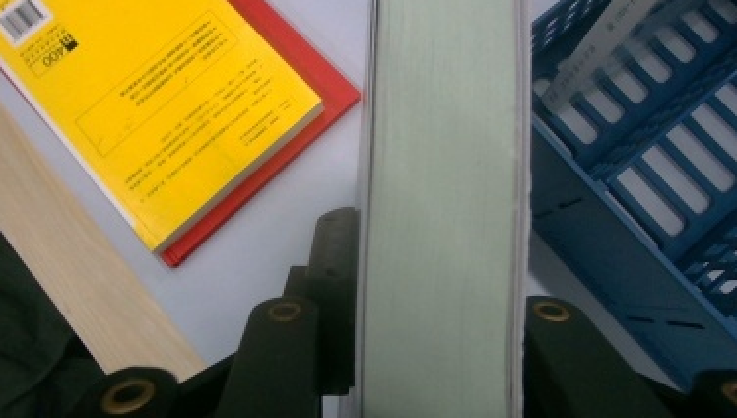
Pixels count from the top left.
Is the surface at column 641, row 359 nearer the camera than the pale page block at column 442, row 213 is? (Y/N)
N
What's the distance from my viewpoint to the surface at column 542, row 247? Answer in a sentence.
From the viewpoint of this photo, the surface at column 542, row 247 is 29.1 cm away.
how far apart the pale page block at column 442, row 213 and the surface at column 200, row 251
Answer in a sentence.
distance from the pale page block at column 442, row 213 to the surface at column 200, row 251 is roughly 26.0 cm
What distance is the surface at column 466, row 160 from the camera at? Answer in a sentence.
The surface at column 466, row 160 appears at a camera distance of 6.4 cm.
So how far away from us is the surface at column 674, row 52 in this picture? Answer in a sentence.
The photo places the surface at column 674, row 52 at a depth of 31.5 cm.
Estimate the camera's range to the surface at column 200, row 251. Answer in a sentence.
The surface at column 200, row 251 appears at a camera distance of 28.9 cm.
